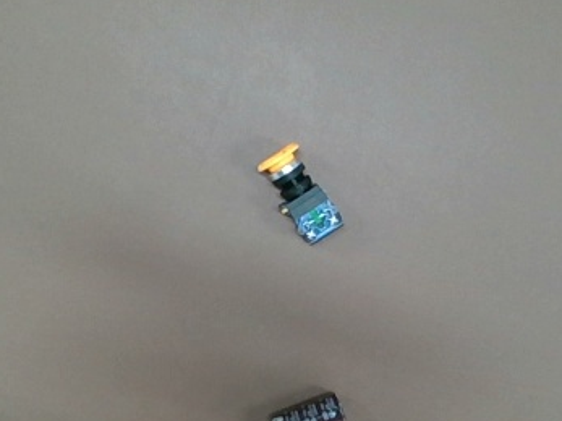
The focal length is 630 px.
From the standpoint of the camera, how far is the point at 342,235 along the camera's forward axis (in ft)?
1.789

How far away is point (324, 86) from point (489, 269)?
0.693 ft

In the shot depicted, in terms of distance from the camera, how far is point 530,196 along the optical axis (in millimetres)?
546

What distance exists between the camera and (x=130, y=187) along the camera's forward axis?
54.1cm

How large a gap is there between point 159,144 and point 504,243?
0.307 meters

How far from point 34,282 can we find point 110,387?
117 mm

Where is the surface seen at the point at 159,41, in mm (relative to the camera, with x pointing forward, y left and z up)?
(534, 102, 141)

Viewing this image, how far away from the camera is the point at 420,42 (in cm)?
53.8

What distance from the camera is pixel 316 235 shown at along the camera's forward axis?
0.520m

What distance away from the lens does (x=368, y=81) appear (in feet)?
1.767

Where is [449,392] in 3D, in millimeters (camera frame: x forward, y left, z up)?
(554, -150, -162)

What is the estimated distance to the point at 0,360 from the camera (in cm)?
54.7

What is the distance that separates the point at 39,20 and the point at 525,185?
434 millimetres

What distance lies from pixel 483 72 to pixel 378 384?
281 millimetres

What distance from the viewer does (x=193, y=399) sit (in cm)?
55.1

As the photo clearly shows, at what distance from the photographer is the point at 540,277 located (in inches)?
21.64

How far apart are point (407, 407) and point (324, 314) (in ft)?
0.369

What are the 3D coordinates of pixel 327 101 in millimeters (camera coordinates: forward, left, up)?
(539, -39, 91)
